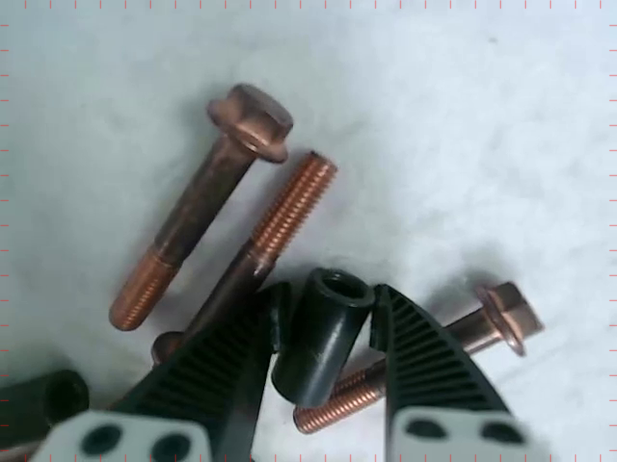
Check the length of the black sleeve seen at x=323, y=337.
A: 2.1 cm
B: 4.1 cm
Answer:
B
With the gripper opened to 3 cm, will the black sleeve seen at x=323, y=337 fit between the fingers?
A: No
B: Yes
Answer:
B
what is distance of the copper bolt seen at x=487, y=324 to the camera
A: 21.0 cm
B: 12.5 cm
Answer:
B
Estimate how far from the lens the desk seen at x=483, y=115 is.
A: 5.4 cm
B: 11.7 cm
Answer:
B
